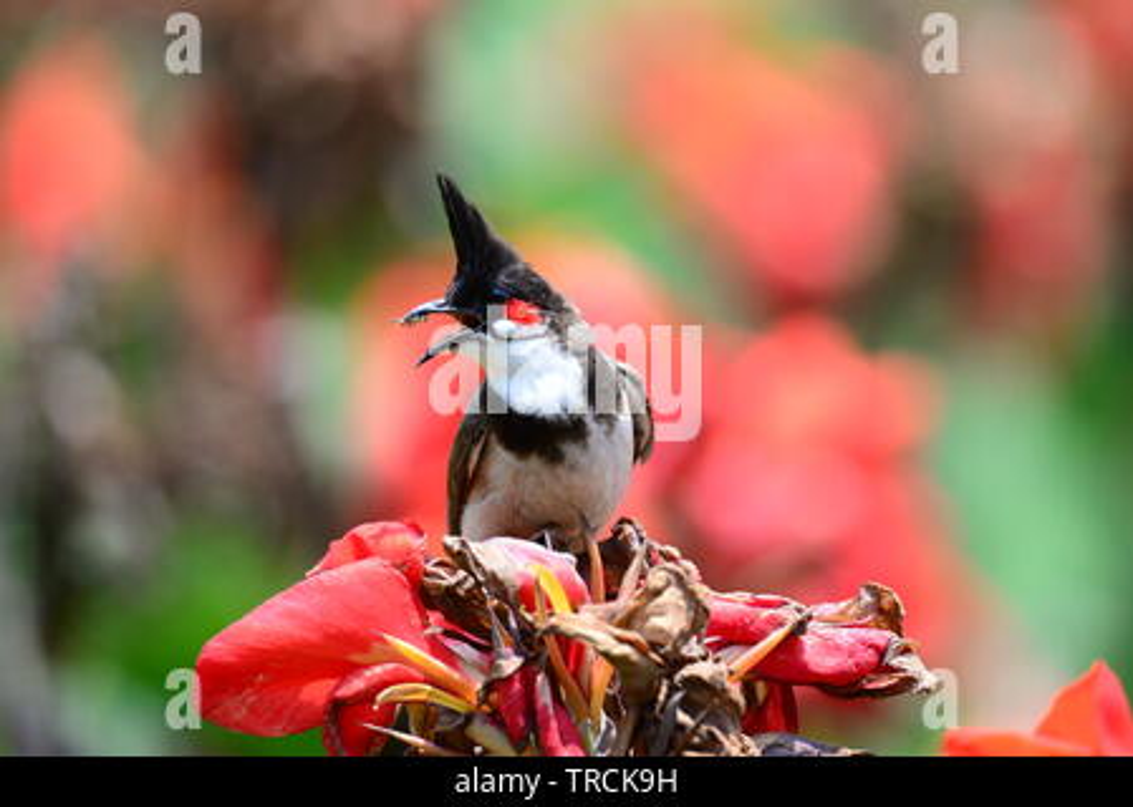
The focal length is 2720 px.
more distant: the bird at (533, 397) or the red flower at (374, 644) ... the bird
